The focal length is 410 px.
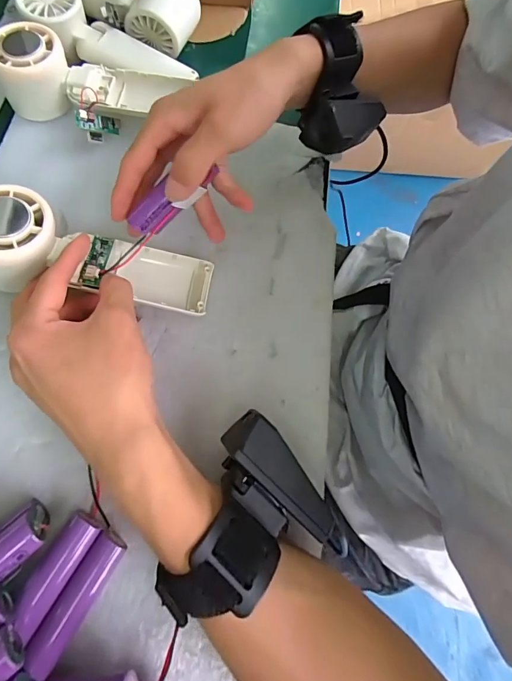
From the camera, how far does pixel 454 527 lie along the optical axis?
0.33m

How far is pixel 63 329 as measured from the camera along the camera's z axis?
0.21m

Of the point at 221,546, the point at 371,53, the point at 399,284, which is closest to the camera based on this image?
the point at 221,546

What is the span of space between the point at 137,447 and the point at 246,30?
39.6 cm

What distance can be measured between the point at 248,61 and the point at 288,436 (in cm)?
24.0

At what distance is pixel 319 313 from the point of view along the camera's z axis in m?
0.30

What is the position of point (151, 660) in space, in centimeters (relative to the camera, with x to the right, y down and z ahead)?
(-5.8, 16.3, 25.2)

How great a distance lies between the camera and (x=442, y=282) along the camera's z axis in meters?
0.31

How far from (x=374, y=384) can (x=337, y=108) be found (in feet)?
0.77

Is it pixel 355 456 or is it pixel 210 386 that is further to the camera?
pixel 355 456

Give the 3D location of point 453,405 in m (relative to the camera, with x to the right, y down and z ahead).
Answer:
(0.112, 0.032, 0.267)

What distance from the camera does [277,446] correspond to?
250mm

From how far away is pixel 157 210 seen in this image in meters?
0.25

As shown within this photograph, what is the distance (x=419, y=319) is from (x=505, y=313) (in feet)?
0.29

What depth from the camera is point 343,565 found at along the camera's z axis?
475 millimetres

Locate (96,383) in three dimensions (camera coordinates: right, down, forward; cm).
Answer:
(-8.1, 1.9, 20.7)

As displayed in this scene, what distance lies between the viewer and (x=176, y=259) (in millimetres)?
291

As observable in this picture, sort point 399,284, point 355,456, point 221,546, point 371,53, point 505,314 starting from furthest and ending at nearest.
point 355,456, point 399,284, point 371,53, point 505,314, point 221,546

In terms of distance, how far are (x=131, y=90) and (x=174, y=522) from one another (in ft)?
1.03

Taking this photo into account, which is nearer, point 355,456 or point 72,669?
point 72,669

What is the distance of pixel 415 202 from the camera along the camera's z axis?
3.835 ft

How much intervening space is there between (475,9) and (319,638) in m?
0.41
